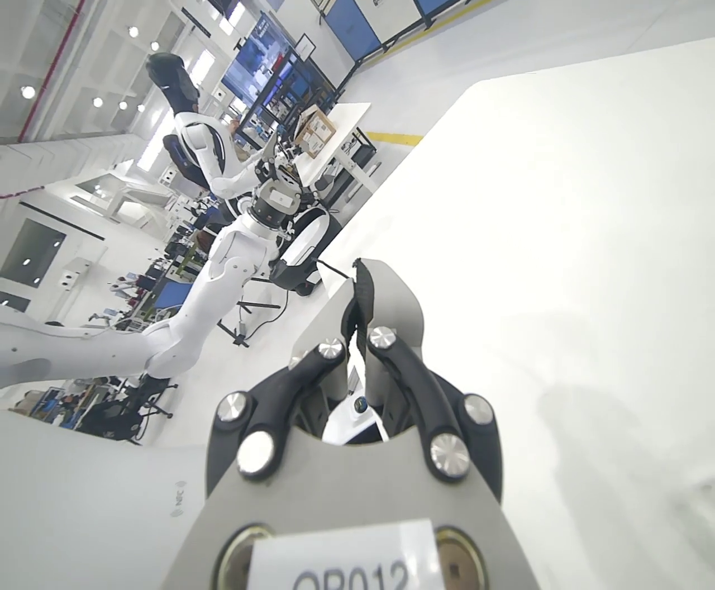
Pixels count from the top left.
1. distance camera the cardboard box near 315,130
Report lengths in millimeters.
Somewhere near 1524 millimeters.
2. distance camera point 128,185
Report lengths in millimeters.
Somewhere near 4595 millimeters.
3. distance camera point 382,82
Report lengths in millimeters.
Somewhere near 3281 millimeters.
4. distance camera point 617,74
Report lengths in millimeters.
Somewhere near 341 millimeters.
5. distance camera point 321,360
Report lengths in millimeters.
Somewhere near 84 millimeters.
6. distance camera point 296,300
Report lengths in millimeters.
Somewhere near 2242 millimeters.
